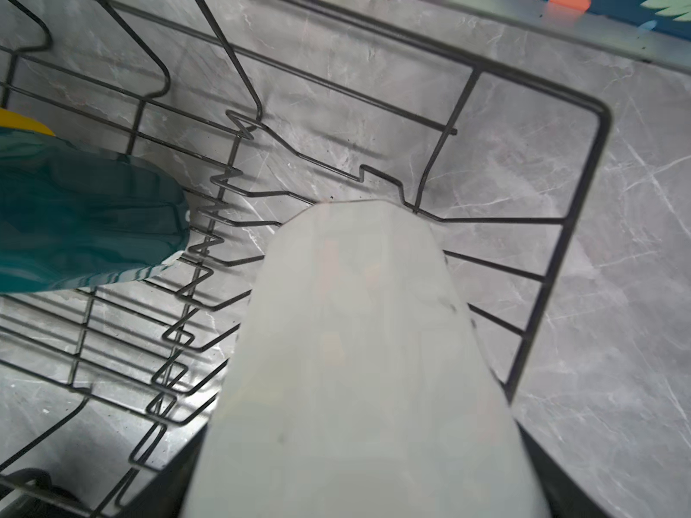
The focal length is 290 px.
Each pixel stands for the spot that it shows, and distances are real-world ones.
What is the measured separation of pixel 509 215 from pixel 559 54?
12.7 centimetres

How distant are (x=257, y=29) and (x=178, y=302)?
0.221m

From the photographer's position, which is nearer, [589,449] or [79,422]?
[589,449]

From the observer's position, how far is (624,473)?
0.245m

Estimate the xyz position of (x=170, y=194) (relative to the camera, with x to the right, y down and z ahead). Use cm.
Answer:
(-12.2, -4.3, 20.7)

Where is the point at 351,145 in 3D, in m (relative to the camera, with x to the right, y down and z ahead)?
(0.006, -0.088, 0.235)

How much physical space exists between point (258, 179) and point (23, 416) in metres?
0.289

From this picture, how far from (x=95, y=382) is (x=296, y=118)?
0.276 m

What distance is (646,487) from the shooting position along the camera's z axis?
0.802 ft

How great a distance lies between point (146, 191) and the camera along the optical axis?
0.188m

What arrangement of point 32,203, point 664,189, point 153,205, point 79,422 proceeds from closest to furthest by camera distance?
point 32,203 → point 153,205 → point 664,189 → point 79,422

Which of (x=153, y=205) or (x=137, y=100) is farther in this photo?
(x=137, y=100)

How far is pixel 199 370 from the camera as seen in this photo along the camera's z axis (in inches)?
10.09

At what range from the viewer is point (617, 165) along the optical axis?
224mm

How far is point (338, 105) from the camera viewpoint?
233mm

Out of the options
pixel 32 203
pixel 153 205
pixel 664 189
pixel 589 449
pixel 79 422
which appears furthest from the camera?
pixel 79 422

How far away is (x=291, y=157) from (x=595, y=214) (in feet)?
0.828

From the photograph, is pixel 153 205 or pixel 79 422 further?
pixel 79 422

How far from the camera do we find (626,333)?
235 millimetres

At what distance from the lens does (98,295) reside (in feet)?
0.842

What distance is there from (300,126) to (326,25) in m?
0.078

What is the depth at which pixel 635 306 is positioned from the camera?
23.2 centimetres

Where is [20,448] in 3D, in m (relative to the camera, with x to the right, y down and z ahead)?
(-0.289, 0.157, 0.279)
